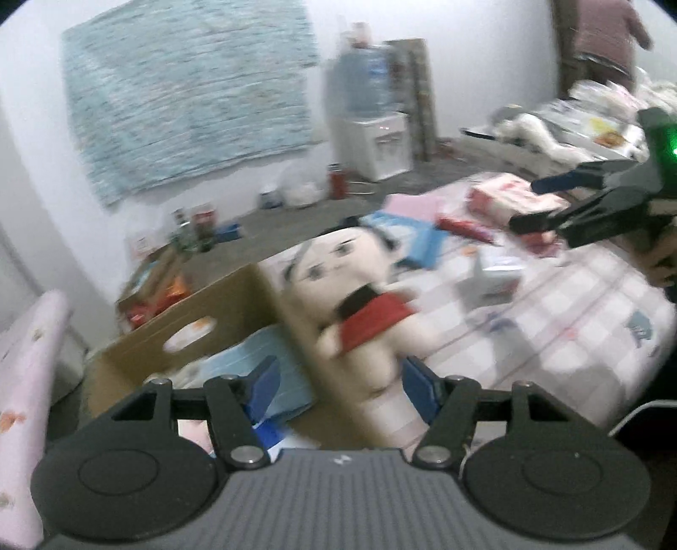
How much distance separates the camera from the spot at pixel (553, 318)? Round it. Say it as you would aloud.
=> Thirty-five centimetres
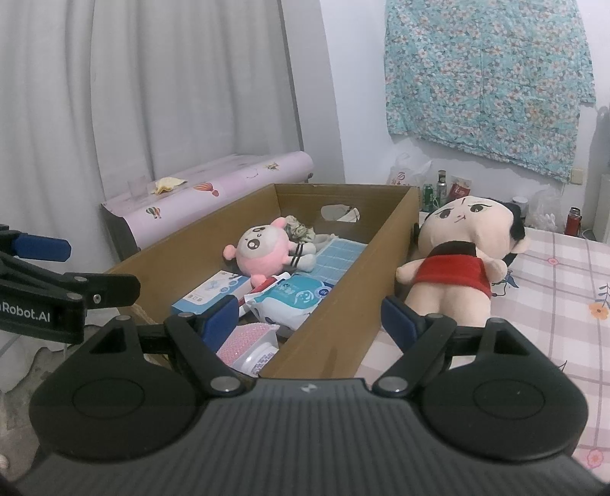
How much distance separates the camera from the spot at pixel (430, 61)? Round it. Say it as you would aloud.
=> One hundred forty centimetres
